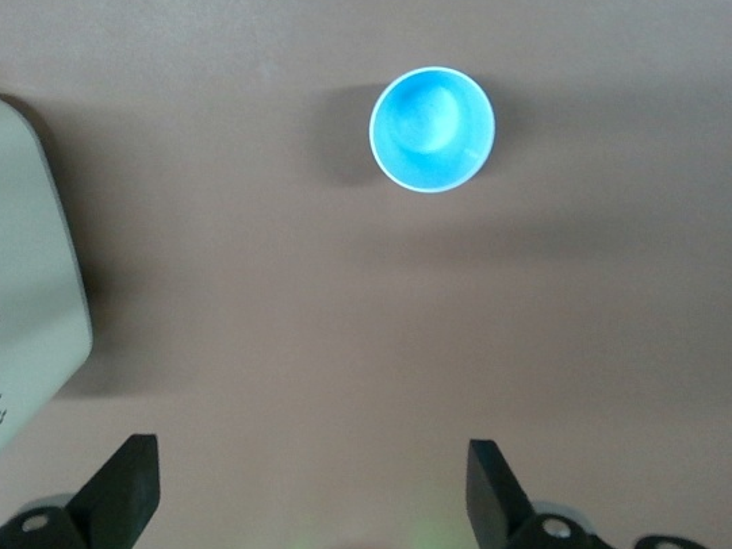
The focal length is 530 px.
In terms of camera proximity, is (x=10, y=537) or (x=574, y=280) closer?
(x=10, y=537)

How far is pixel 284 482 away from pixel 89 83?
16.42 inches

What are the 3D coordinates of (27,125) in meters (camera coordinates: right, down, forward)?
(-0.261, -0.115, 0.390)

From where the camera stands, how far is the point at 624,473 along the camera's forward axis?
1.753ft

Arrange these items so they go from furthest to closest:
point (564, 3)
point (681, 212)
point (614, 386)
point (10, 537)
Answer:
point (614, 386)
point (681, 212)
point (564, 3)
point (10, 537)

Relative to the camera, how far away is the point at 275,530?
576 millimetres

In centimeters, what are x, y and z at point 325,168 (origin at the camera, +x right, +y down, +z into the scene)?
(-3.3, -8.5, 42.0)

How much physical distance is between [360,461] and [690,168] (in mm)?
396

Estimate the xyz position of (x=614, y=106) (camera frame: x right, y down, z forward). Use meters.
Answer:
(0.188, -0.127, 0.399)

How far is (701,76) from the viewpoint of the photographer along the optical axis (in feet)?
1.280

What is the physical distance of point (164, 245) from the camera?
1.466 ft

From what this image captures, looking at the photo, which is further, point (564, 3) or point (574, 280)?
point (574, 280)

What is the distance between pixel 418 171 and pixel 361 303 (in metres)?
0.141

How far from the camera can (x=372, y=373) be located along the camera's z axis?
19.42 inches

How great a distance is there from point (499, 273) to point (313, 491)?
0.302 meters

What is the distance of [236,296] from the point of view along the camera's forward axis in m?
0.465

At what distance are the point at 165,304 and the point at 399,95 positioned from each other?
27.4 cm

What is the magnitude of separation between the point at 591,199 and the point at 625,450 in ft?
0.864

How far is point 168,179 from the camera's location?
16.73 inches

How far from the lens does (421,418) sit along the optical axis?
51.2 cm

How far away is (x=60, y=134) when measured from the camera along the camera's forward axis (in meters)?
0.411

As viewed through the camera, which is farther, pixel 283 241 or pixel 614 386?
pixel 614 386

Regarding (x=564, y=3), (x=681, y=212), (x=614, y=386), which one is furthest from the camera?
(x=614, y=386)
